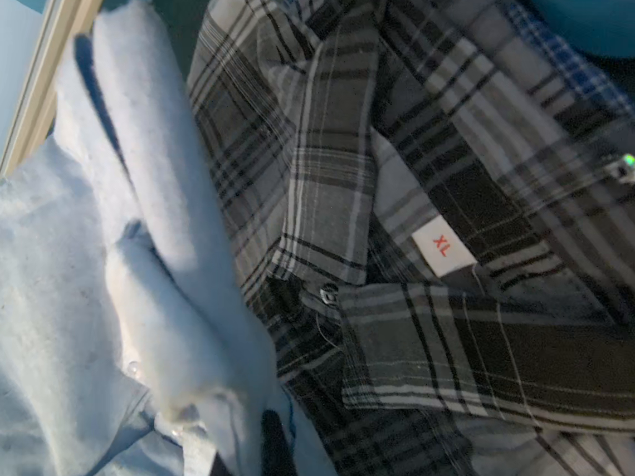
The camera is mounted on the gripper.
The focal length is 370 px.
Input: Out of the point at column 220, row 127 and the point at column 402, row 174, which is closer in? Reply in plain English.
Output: Comparing the point at column 220, row 127 with the point at column 402, row 174, the nearer to the camera is the point at column 402, row 174.
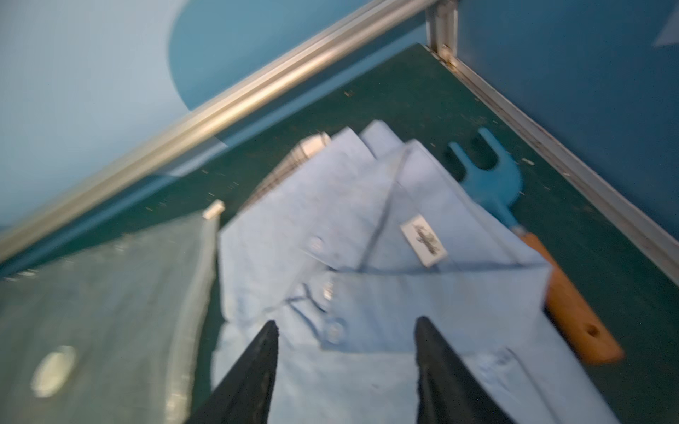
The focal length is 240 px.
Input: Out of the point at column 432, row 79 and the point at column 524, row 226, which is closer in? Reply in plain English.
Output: Comparing the point at column 432, row 79 with the point at column 524, row 226, the nearer to the camera is the point at column 524, row 226.
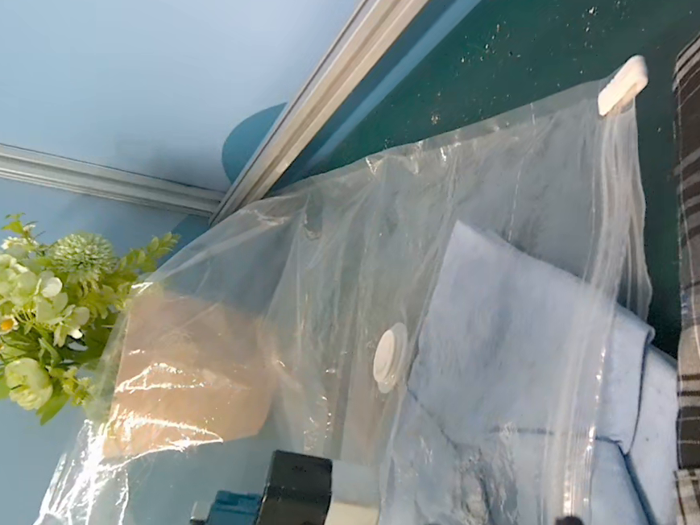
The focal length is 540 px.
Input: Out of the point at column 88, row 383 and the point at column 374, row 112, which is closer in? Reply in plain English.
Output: Comparing the point at column 88, row 383 with the point at column 374, row 112, the nearer to the camera is the point at column 374, row 112.
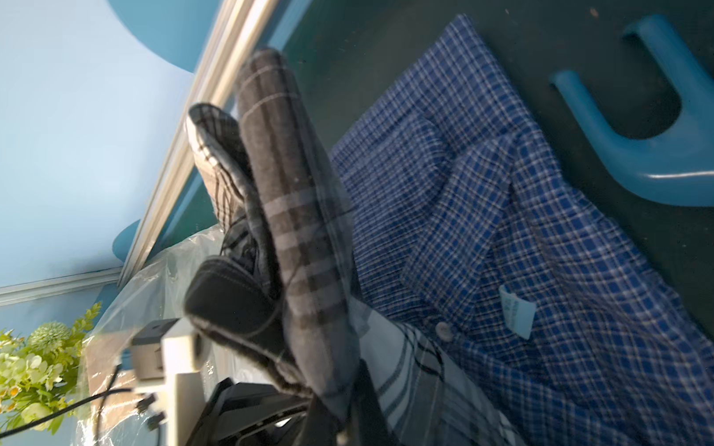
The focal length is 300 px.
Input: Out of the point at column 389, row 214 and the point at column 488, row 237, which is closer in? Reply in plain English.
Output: Comparing the point at column 389, row 214 with the point at column 488, row 237, the nearer to the camera is the point at column 488, row 237.
